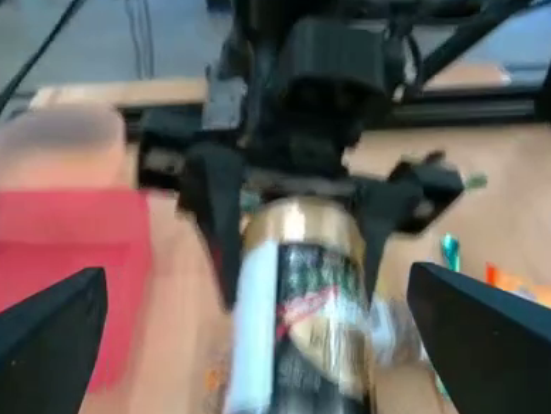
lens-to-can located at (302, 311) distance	17.9 cm
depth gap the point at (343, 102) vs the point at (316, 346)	6.9 cm
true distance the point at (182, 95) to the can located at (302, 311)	56.5 cm
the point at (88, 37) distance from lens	292.3 cm
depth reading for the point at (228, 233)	22.1 cm
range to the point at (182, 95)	68.2 cm
